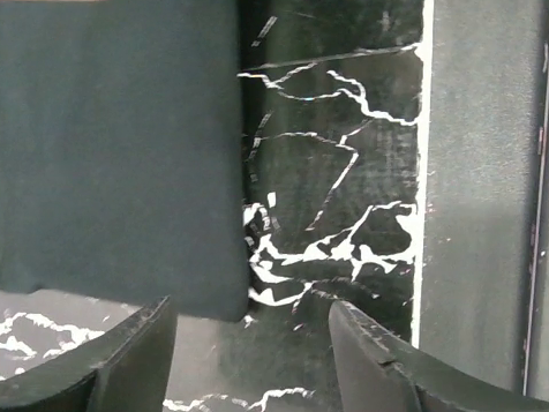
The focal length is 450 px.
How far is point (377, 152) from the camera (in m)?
0.181
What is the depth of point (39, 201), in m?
0.266
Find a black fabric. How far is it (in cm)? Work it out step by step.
Position in the image: (93, 122)
Edges: (68, 2), (68, 290)
Size in the image = 290 - 2 = 288 px
Physical size ≈ 15.8 cm
Distance = focal length × physical size / size in the image = 450 × 15.8 / 288 = 24.7 cm
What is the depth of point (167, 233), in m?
0.233
